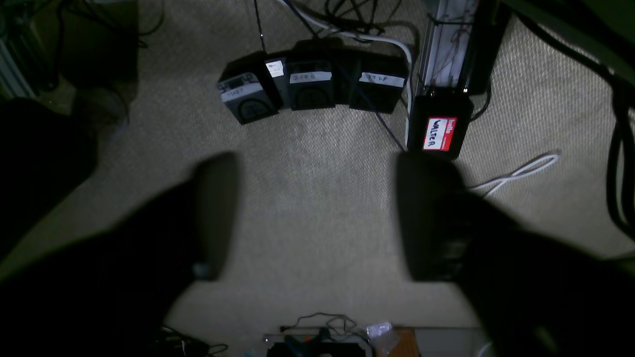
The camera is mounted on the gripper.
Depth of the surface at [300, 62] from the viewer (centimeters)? It's 53.3 cm away.
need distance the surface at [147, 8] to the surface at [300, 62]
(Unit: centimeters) ~27.3 cm
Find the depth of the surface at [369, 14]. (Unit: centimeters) Roughly 49.5 cm from the viewpoint.
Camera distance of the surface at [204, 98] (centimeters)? The surface at [204, 98] sits about 62.4 cm away.
